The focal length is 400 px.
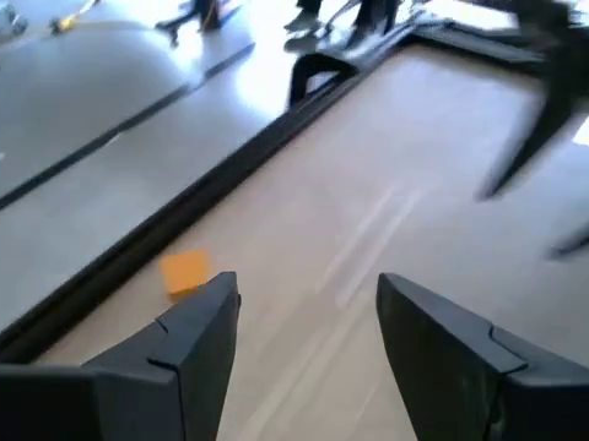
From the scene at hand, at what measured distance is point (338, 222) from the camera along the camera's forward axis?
33.8 centimetres

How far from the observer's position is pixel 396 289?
92mm

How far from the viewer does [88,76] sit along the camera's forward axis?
2253 millimetres

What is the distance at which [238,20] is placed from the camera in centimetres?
287.2

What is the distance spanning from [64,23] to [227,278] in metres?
3.398

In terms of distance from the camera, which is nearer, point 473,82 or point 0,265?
point 473,82

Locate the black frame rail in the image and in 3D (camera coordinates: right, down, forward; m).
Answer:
(233, 173), at (-0.055, -0.043, 0.356)

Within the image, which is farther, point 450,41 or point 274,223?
point 450,41

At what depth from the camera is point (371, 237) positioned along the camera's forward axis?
0.329 meters

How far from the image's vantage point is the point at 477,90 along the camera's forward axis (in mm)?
490

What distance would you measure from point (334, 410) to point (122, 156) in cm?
176.8

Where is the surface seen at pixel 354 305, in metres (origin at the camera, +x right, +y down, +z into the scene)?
(0.041, 0.060, 0.285)

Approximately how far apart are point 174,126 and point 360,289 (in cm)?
183.1

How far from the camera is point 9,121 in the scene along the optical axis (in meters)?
1.895

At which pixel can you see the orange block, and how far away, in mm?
(185, 272), 256 mm

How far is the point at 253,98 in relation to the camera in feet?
7.133

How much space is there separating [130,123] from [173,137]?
0.913 ft

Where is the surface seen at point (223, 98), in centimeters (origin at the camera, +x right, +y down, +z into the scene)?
(-38.8, -66.6, 214.8)

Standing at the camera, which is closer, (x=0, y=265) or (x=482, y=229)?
(x=482, y=229)
